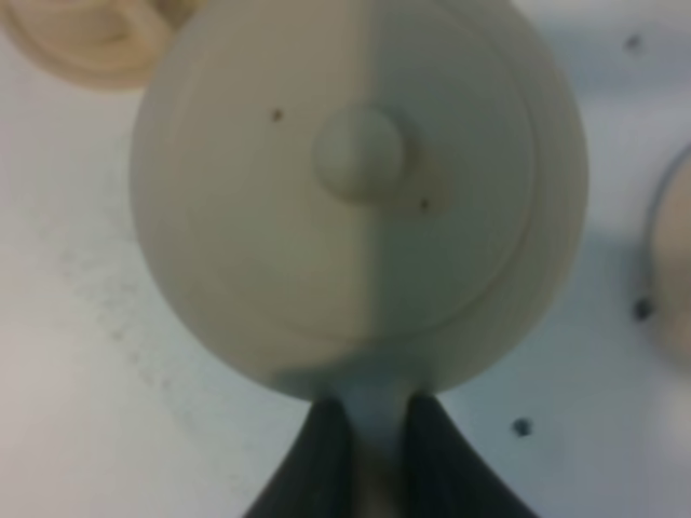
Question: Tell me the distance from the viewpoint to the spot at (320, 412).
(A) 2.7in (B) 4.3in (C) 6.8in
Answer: (B)

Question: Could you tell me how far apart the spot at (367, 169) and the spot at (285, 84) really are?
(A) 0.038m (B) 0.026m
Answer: (B)

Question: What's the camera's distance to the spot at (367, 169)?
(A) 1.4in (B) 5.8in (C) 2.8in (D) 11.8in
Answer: (B)

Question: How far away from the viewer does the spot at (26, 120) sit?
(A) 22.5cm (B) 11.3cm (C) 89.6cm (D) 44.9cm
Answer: (A)

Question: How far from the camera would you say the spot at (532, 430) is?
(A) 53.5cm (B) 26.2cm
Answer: (B)

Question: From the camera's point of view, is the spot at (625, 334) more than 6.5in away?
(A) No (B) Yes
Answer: (B)

